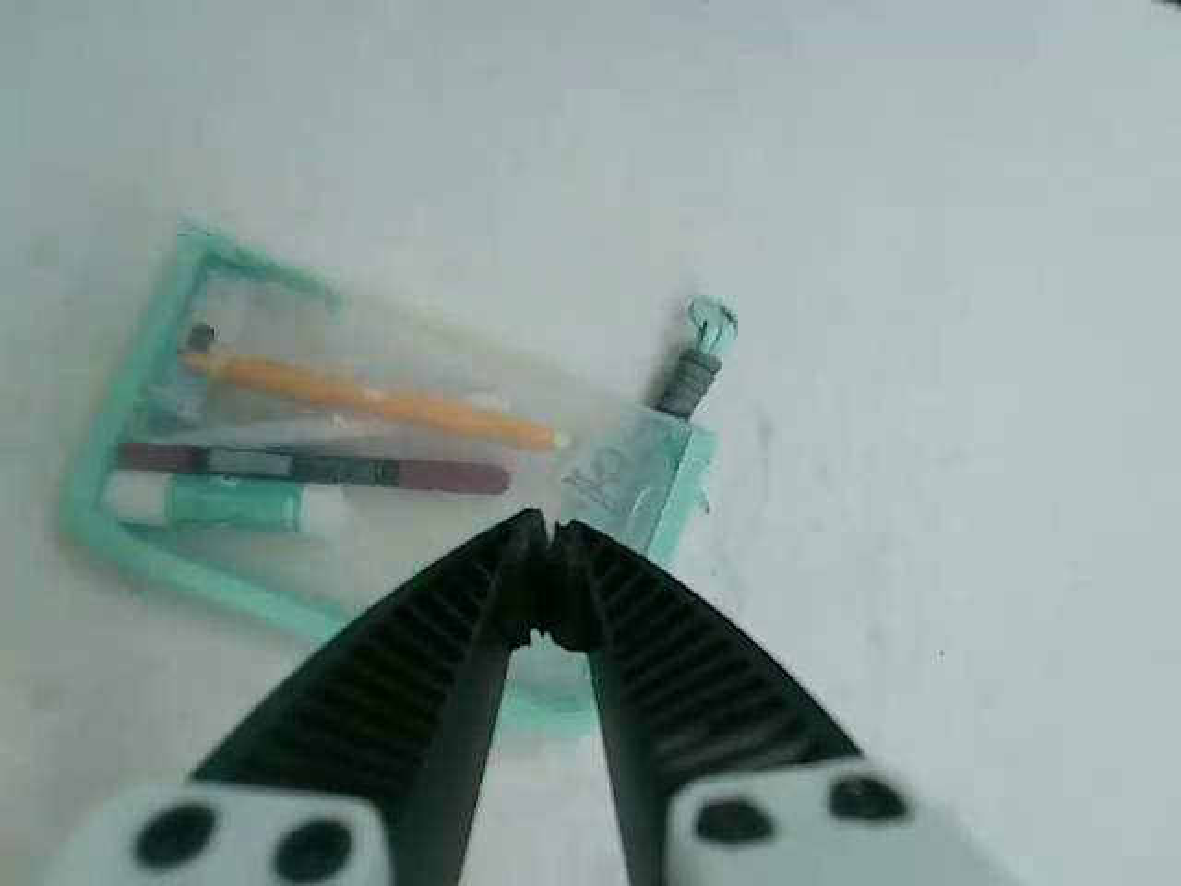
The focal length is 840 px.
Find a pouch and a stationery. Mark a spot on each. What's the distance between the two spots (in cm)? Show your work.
Pouch: at (628, 471), depth ≈ 33.0 cm
Stationery: at (369, 403), depth ≈ 32.7 cm
Offset across the image ≈ 10.5 cm
Depth offset = 33.0 − 32.7 = 0.3 cm
Straight-line distance = √(offset across the image² + depth offset²) = √(10.5² + 0.3²) = 10.5 cm
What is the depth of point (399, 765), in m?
0.09
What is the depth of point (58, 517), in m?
0.32
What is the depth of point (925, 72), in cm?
37.5
